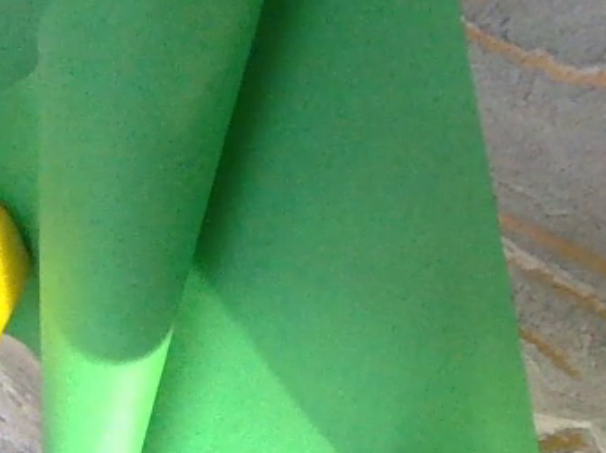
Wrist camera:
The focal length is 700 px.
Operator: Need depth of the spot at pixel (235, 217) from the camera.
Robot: 93 millimeters
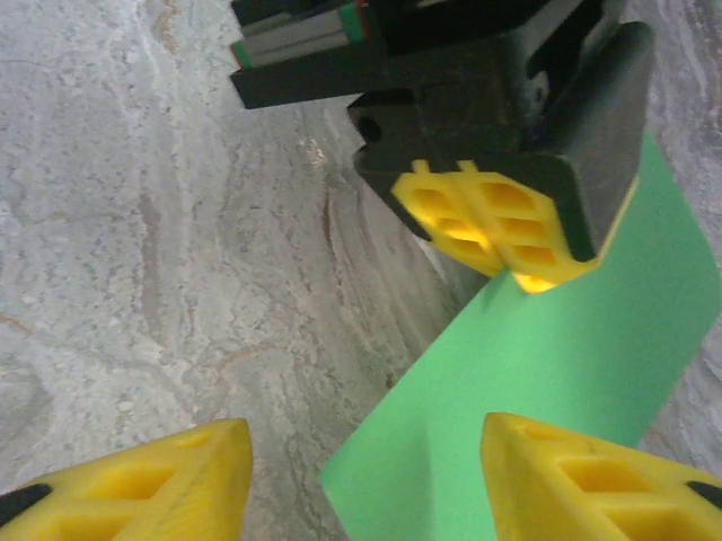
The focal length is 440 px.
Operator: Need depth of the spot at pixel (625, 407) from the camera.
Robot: 154 millimeters
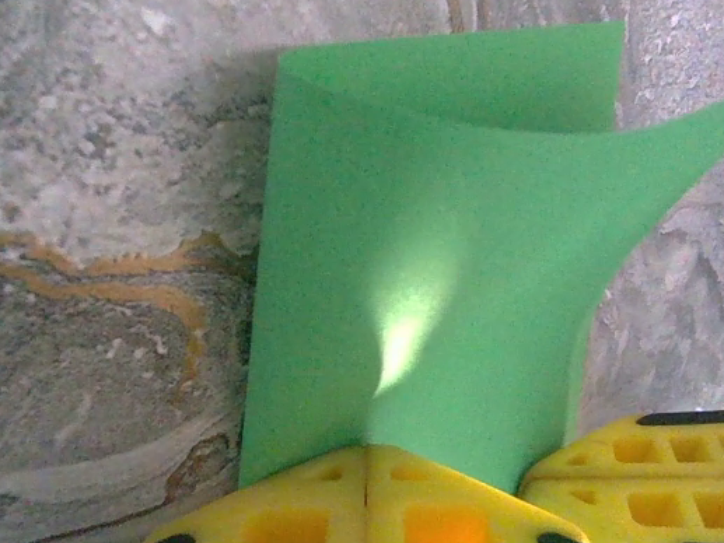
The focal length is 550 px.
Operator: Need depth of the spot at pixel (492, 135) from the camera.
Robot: 87 millimeters
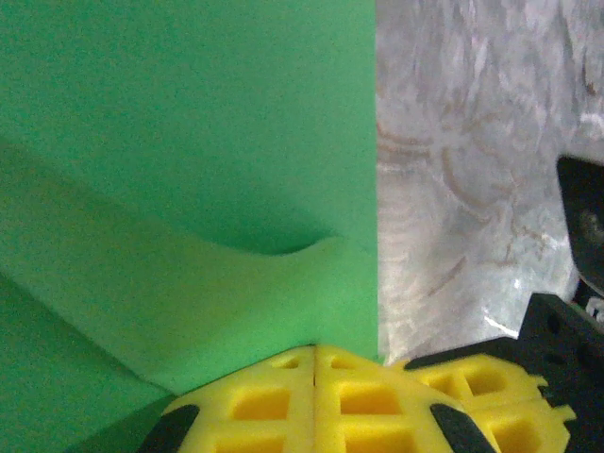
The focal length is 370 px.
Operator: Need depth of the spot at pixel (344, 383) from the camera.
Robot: 70 millimeters
